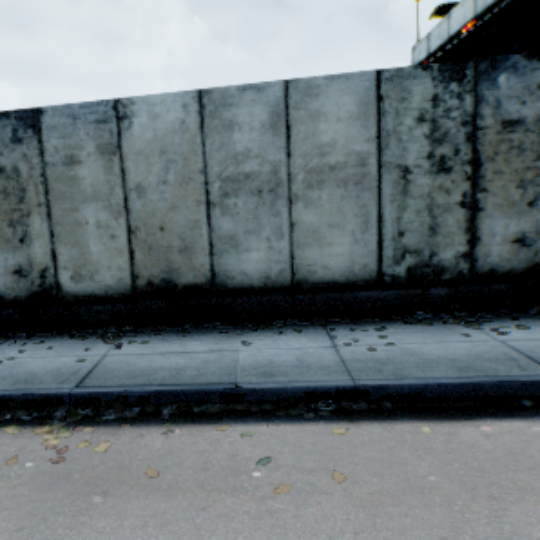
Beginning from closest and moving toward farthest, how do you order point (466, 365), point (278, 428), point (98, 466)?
point (98, 466), point (278, 428), point (466, 365)

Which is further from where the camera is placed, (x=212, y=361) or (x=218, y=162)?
(x=218, y=162)

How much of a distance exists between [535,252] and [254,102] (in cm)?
440

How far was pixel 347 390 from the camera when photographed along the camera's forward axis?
5922 mm

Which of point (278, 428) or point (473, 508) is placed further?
point (278, 428)

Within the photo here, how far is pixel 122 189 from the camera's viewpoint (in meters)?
8.55

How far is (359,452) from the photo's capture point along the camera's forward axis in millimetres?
4812

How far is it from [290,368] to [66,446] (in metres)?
2.63

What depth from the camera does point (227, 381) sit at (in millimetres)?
6086

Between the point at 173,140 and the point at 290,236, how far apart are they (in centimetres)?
221

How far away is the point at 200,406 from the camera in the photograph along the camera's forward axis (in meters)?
5.83

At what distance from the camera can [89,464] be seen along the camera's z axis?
455cm

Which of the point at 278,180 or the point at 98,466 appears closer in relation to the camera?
the point at 98,466

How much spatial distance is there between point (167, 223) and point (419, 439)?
4.99 metres

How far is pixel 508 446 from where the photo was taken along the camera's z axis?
492 cm

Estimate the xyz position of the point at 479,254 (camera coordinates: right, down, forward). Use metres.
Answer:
(2.82, -0.17, 8.84)

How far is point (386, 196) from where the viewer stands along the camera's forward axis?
869cm

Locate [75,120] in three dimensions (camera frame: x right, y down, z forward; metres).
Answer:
(-2.90, -2.20, 8.40)

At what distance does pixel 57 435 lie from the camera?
5.16m

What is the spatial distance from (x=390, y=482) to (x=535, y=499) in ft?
2.93

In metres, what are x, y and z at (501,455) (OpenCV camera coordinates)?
(1.73, 1.45, 4.75)

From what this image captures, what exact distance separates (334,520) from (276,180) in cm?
565

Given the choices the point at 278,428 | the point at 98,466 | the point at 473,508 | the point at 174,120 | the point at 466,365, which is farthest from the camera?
the point at 174,120
